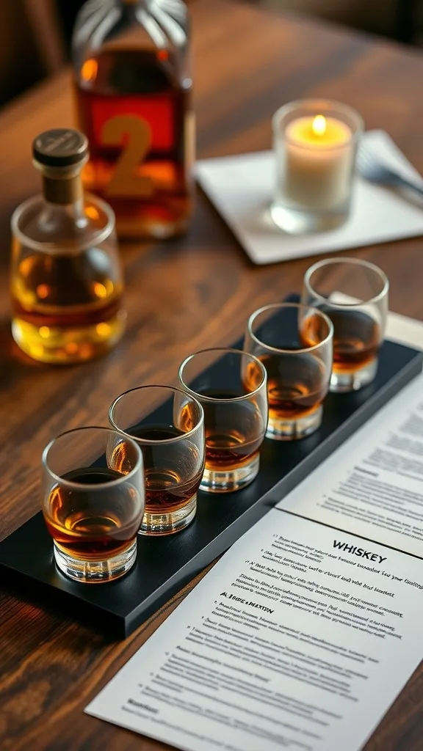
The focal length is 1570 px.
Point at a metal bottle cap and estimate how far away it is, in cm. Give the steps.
Position in the image: (60, 148)
Opposite edges: (32, 149), (87, 146)
Span in the image = √((87 - 32)² + (149 - 146)²) = 55 px
Actual span ≈ 3.5 cm
Depth = focal length · actual span / span in the image = 1570 · 3.5 / 55 = 99.9 cm
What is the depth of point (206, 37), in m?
1.457
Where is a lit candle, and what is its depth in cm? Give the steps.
Position in the image: (314, 163)
Opposite edges: (307, 230), (321, 101)
Span in the image = √((321 - 307)² + (230 - 101)²) = 130 px
Actual span ≈ 9.9 cm
Depth = focal length · actual span / span in the image = 1570 · 9.9 / 130 = 119.6 cm
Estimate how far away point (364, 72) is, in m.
1.422
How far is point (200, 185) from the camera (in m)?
1.269
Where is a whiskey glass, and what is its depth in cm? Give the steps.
Position in the image: (93, 502)
Opposite edges: (89, 427), (96, 581)
Span in the image = √((96 - 89)² + (581 - 427)²) = 154 px
Actual span ≈ 8.6 cm
Depth = focal length · actual span / span in the image = 1570 · 8.6 / 154 = 87.7 cm
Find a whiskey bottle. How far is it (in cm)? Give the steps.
Position in the image: (65, 259)
Opposite edges: (59, 129), (70, 361)
Span in the image = √((70 - 59)² + (361 - 129)²) = 232 px
Actual span ≈ 15.6 cm
Depth = focal length · actual span / span in the image = 1570 · 15.6 / 232 = 105.6 cm
